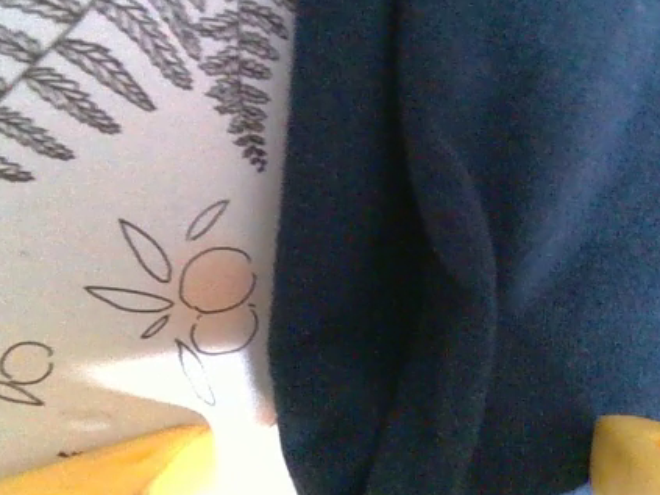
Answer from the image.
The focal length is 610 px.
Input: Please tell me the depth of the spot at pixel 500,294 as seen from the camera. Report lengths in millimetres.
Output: 93 millimetres
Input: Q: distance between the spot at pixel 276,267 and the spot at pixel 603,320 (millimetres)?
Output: 59 millimetres
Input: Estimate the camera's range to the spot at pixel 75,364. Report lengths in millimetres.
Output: 81 millimetres
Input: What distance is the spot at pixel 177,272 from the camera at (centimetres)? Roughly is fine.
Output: 8 centimetres
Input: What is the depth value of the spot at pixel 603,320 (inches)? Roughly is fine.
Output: 4 inches
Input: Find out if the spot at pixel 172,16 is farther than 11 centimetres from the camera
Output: no
